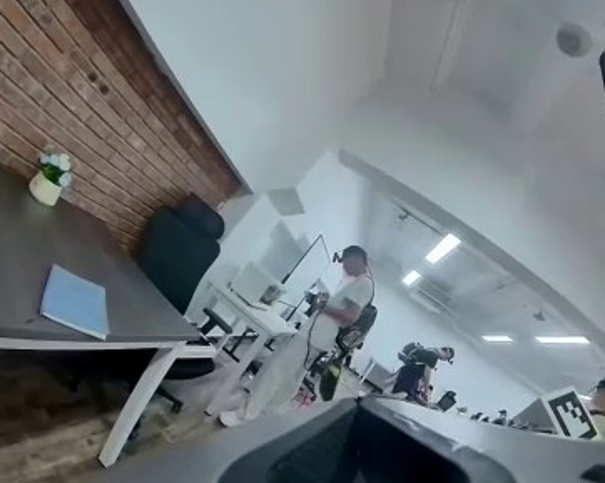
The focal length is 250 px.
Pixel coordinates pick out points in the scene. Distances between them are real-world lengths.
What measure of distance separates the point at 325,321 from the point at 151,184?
140.1 cm

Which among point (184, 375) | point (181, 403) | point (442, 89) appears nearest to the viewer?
point (184, 375)

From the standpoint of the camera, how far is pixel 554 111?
132.8cm

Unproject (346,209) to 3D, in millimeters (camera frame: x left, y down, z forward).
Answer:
(-628, -468, 3616)

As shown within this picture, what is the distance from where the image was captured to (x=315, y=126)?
6.104ft

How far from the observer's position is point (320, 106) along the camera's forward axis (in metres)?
1.761

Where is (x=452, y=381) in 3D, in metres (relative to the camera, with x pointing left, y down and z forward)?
(-2.821, 2.686, 3.813)

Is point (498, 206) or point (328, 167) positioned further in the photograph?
point (328, 167)

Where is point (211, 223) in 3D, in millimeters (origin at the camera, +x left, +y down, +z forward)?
(556, -118, 1552)

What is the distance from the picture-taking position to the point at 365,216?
445.9 cm

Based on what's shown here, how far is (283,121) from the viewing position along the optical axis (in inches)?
62.34

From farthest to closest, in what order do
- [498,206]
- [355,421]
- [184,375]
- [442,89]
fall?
[442,89], [498,206], [184,375], [355,421]

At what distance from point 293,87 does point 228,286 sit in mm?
1440

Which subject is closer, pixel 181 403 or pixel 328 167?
pixel 181 403

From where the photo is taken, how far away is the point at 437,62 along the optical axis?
1.724 metres

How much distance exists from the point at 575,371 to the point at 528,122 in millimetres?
4972

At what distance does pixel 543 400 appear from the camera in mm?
130

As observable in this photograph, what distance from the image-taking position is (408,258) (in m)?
4.712

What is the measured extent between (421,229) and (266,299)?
112.71 inches

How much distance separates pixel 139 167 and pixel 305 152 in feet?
3.571

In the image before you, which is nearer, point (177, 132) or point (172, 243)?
point (177, 132)

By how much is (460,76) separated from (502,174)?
3.268 feet

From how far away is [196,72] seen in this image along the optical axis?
38.37 inches
